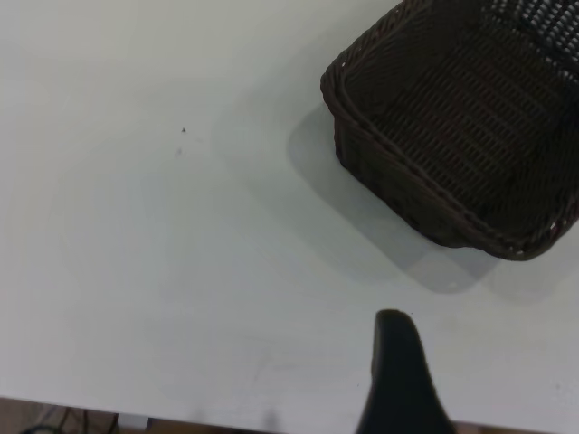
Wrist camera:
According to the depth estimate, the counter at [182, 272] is 42.6 cm from the camera.
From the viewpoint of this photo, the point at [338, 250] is 45.1 cm away.
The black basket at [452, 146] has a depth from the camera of 48.6 cm.
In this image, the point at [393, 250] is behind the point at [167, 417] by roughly 7.4 cm.
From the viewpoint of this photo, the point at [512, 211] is 42.9 cm away.
